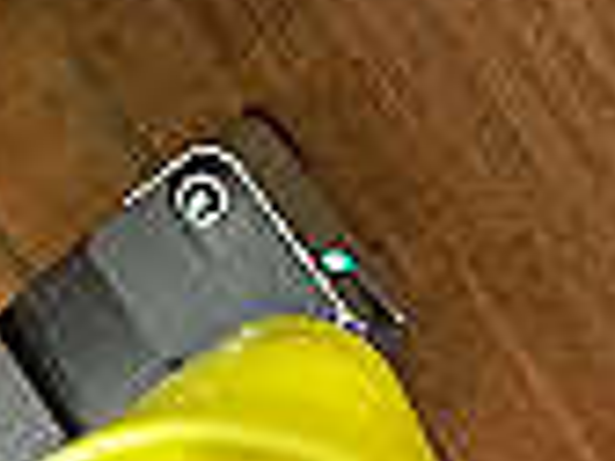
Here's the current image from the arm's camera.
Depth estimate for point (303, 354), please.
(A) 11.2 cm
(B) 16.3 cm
B

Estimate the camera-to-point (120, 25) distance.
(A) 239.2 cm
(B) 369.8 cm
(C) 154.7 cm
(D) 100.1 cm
D

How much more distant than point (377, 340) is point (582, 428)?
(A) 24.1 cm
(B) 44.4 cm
A

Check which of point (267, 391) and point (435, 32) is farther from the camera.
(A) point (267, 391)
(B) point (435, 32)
B

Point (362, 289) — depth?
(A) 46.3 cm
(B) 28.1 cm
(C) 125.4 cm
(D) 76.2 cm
D

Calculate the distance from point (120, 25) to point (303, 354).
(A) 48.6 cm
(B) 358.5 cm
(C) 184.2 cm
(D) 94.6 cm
D

